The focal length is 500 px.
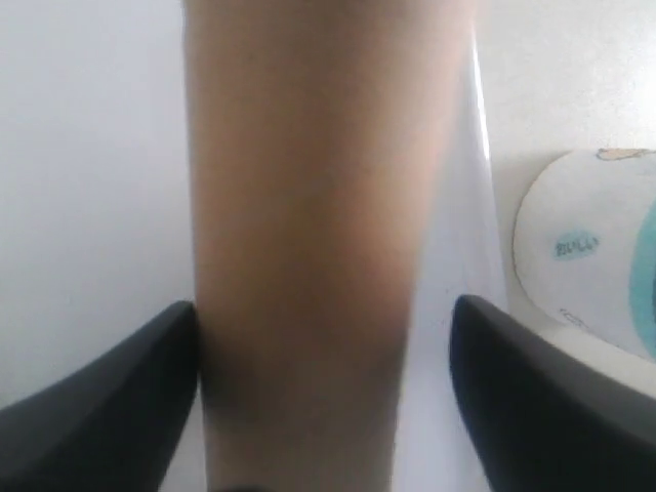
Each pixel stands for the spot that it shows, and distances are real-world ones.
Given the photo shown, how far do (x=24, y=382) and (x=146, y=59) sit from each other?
10.2 cm

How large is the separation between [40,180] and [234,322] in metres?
0.076

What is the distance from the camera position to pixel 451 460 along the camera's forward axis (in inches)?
8.46

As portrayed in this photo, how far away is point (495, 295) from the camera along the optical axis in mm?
209

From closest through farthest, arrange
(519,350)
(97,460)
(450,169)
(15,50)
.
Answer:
(97,460), (519,350), (15,50), (450,169)

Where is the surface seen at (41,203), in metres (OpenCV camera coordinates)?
(-0.082, -0.006, 0.147)

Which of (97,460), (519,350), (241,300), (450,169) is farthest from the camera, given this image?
(450,169)

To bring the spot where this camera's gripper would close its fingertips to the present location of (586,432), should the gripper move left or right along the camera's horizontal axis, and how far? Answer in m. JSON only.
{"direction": "right", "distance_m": 0.033}

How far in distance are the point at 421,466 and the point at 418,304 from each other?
69 millimetres

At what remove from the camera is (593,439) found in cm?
6.7

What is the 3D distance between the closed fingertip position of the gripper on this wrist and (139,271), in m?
0.073

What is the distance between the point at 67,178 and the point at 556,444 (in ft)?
0.456

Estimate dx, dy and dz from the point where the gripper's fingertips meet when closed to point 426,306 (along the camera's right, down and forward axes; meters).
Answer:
(0.039, 0.002, 0.083)

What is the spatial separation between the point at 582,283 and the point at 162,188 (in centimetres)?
14.9

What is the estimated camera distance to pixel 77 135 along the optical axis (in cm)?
14.8

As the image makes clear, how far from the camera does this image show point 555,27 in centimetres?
20.6

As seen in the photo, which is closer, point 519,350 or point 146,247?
point 519,350

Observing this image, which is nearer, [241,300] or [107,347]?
[241,300]

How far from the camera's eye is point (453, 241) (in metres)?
0.202

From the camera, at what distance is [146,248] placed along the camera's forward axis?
0.158 m

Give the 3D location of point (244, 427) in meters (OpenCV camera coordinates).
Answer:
(-0.020, 0.049, 0.123)

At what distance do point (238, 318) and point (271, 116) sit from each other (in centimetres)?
4.7

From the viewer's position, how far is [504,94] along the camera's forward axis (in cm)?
20.2

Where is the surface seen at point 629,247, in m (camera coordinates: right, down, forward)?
(0.098, 0.008, 0.164)

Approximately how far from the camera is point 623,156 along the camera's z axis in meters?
0.191

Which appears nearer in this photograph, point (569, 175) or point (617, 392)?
point (617, 392)

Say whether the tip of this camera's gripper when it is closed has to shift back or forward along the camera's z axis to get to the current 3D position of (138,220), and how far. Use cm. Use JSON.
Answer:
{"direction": "forward", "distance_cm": 3.7}
